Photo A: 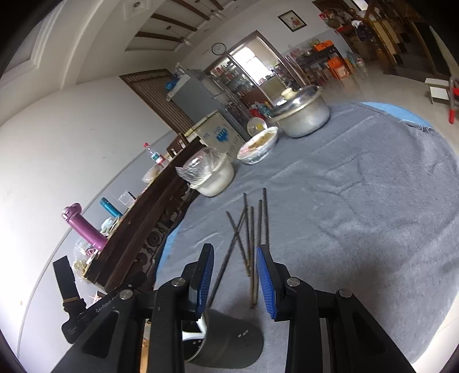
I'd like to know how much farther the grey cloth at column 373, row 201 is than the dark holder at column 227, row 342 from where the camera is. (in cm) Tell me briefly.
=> Close to 6.3cm.
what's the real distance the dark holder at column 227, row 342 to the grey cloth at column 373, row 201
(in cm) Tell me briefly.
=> My estimate is 26.1cm.
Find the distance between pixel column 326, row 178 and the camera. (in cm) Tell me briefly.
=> Pixel column 326, row 178 sits about 30.5cm away.
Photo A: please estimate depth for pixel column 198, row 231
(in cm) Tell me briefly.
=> The depth is 53.5cm.
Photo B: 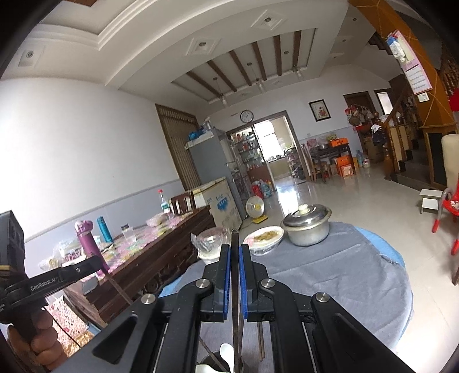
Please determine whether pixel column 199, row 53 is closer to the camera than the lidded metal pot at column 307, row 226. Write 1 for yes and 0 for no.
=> 0
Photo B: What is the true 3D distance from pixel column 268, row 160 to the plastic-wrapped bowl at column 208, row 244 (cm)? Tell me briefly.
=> Roughly 474.8cm in a straight line.
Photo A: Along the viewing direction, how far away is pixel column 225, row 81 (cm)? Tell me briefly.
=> I'd say 386.7cm.
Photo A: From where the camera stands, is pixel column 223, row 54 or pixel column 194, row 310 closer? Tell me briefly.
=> That's pixel column 194, row 310.
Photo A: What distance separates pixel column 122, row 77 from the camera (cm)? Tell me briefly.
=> About 197.5cm.
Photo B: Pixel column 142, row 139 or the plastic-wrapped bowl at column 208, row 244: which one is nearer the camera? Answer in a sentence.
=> The closer one is the plastic-wrapped bowl at column 208, row 244.
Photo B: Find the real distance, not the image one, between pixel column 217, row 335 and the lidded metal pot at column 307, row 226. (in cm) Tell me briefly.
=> approx 47.4cm
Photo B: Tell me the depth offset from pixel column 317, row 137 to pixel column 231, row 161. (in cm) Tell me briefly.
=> I'd say -57.5cm.
